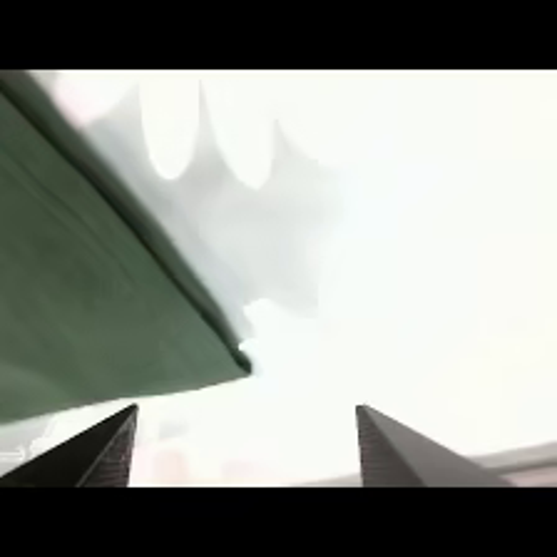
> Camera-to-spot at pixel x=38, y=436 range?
Around 32 centimetres
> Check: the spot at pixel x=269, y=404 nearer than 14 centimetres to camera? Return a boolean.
False
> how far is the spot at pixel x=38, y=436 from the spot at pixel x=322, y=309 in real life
Around 19 centimetres
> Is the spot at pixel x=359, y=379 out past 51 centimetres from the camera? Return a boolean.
False
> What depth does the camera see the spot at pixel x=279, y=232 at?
Around 20 centimetres
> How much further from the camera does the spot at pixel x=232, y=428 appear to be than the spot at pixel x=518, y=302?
Around 8 centimetres
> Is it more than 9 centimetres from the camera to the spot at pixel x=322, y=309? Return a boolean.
True
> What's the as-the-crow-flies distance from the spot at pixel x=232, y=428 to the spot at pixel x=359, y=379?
Around 7 centimetres
